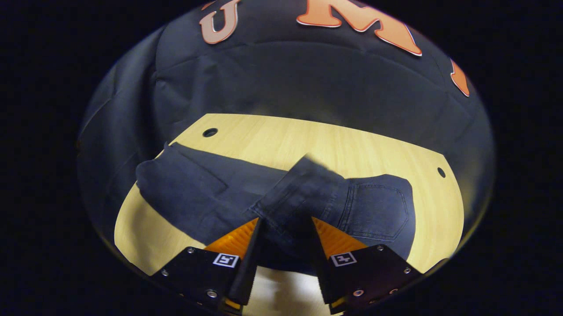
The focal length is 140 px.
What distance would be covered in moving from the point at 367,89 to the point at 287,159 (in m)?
0.344

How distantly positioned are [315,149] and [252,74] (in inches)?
13.92

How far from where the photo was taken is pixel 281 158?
0.364 meters

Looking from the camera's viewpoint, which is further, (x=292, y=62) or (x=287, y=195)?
(x=292, y=62)

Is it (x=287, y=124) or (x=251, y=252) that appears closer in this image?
(x=251, y=252)

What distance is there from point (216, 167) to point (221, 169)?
1.6 cm

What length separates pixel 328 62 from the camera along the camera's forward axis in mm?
286

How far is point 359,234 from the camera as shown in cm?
16.4

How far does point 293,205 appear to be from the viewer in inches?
8.70

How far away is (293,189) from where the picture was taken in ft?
0.807

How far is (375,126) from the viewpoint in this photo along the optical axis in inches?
15.88

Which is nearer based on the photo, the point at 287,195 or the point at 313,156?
the point at 287,195

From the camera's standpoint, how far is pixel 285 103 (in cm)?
45.2

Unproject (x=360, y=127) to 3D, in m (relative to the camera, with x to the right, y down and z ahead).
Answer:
(0.278, -0.138, 0.430)

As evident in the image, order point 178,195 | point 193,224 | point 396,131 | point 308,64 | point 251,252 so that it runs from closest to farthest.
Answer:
1. point 251,252
2. point 193,224
3. point 178,195
4. point 308,64
5. point 396,131

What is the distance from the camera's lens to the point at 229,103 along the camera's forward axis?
0.510m

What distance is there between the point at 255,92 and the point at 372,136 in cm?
44.4

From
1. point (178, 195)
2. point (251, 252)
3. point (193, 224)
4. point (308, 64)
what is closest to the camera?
point (251, 252)

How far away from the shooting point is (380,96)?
12.22 inches

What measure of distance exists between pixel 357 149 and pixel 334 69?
27.4cm

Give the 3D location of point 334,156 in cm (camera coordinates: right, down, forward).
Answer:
(13.9, -1.5, 35.4)

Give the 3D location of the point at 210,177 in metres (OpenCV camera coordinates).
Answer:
(-0.162, 0.040, 0.286)

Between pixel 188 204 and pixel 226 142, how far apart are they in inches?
9.76
